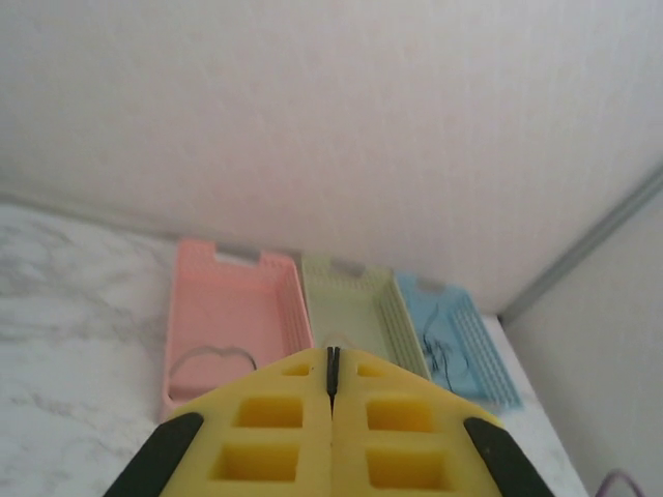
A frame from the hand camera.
Report the depth value at pixel x=274, y=234. Measure in cm.
I'd say 82.2 cm.
52 cm — is pixel x=643, y=298 closer than that to the camera? Return a boolean.
False
Would you say pixel x=557, y=176 or pixel x=478, y=269 is farther from the camera?
I'd go with pixel x=478, y=269.
Tell me the distance from the viewpoint to pixel x=20, y=201. Measure in cm.
67.9 cm, roughly.
Depth to pixel x=238, y=300, please. Measure in cm.
72.7 cm from the camera.
how far away is pixel x=62, y=379 from the camera in this shot
Measure in cm.
About 51.2 cm from the camera.
